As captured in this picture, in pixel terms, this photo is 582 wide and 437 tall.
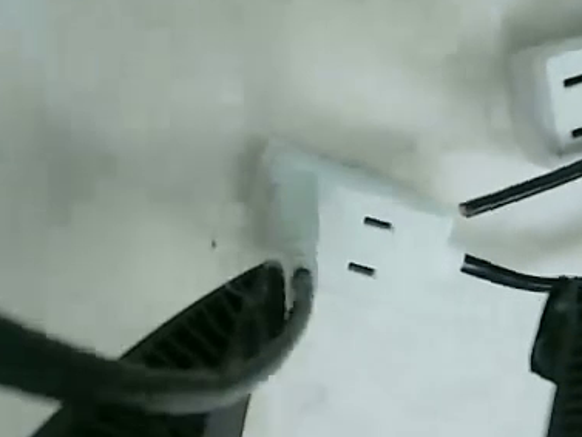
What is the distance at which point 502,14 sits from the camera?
6.66 inches

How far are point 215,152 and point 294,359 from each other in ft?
0.197

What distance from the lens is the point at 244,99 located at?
0.571ft

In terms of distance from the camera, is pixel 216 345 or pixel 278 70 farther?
pixel 278 70

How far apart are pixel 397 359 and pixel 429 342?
0.010m

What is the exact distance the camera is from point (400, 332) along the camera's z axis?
189 millimetres

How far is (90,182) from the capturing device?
0.179 m

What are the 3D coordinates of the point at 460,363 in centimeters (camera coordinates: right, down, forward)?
(4.7, 4.0, 19.1)

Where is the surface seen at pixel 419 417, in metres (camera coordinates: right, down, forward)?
(0.036, 0.056, 0.194)

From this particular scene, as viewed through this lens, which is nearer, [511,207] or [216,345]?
[216,345]

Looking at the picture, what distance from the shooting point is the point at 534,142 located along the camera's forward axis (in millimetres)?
163

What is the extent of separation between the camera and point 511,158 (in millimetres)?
177

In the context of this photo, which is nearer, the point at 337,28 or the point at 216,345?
the point at 216,345

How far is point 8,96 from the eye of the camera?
17.4 cm

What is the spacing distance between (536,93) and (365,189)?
49mm

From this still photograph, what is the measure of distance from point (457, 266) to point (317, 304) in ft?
0.128

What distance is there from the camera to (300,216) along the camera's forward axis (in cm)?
18.0

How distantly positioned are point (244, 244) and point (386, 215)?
0.038 metres

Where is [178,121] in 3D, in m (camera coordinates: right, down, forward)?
(-0.028, -0.024, 0.175)

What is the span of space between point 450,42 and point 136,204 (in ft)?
0.292

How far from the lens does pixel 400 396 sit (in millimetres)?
193
